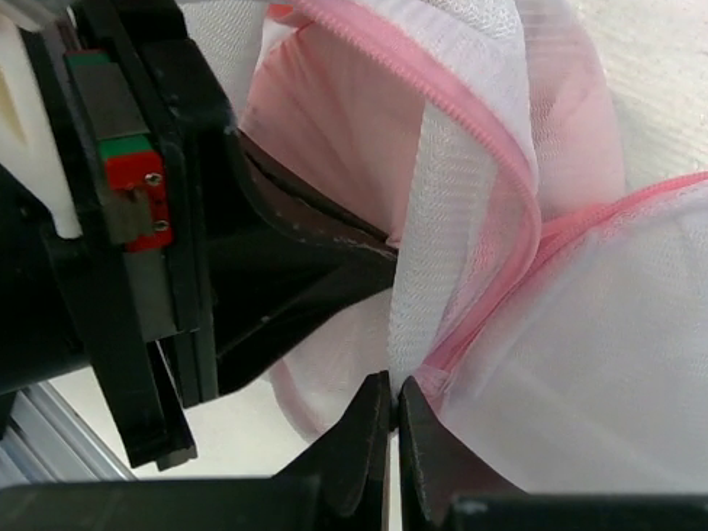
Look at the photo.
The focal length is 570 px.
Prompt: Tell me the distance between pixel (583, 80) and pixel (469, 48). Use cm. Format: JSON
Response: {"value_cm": 8.9}

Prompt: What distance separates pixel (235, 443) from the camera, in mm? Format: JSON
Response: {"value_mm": 284}

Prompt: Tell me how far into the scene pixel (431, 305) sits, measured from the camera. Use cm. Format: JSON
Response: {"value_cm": 13.9}

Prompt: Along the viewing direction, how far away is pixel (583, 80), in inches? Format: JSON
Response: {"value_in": 7.4}

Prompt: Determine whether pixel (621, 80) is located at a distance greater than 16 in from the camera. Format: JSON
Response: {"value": false}

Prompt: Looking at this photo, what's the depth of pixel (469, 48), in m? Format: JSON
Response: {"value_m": 0.118}

